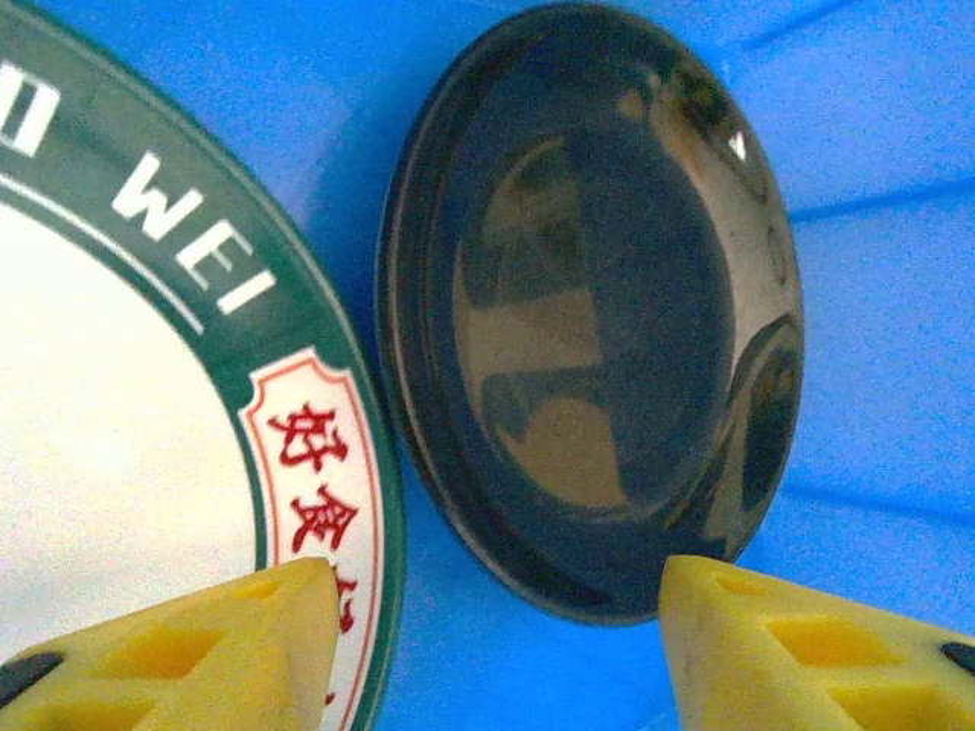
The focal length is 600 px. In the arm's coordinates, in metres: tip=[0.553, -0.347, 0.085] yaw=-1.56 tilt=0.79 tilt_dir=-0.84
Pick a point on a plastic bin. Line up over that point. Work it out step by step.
Plastic bin: at (855, 90)
Spot straight below the gripper: (407, 547)
Gap right in the image: about 0.131 m
Gap up in the image: about 0.117 m
Image right, in the arm's axes = (cos(yaw), sin(yaw)) = (cos(-1.56), sin(-1.56)) = (0.011, -1.000)
Image up, in the arm's axes = (-sin(yaw), cos(yaw)) = (1.000, 0.011)
Move = gap right * image right + gap up * image up = 0.131 * (0.011, -1.000) + 0.117 * (1.000, 0.011) = (0.118, -0.130) m
Target = tip + move = (0.553, -0.347) + (0.118, -0.130) = (0.671, -0.477) m
Length of the move = sqrt(0.118^2 + (-0.130)^2) = 0.176 m
Lined up before the move (within 0.02 m)? 0.176 >= 0.02, so no
